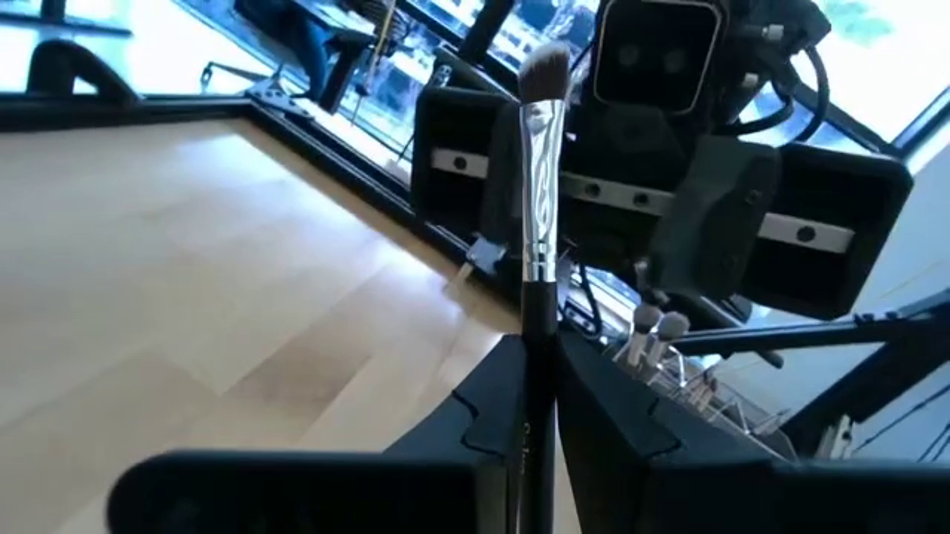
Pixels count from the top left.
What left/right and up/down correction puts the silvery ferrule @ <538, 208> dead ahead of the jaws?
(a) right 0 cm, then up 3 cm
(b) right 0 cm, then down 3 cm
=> (a)
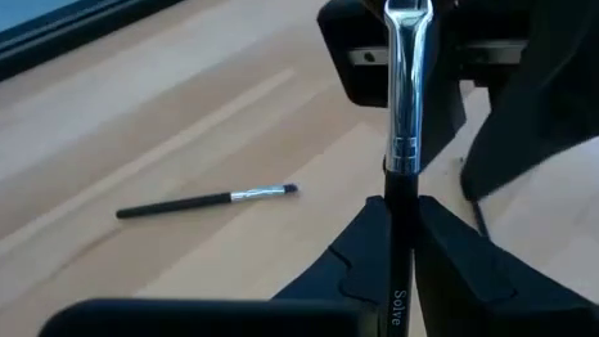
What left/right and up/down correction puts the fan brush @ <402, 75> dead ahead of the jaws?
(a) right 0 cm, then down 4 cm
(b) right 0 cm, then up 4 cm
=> (b)
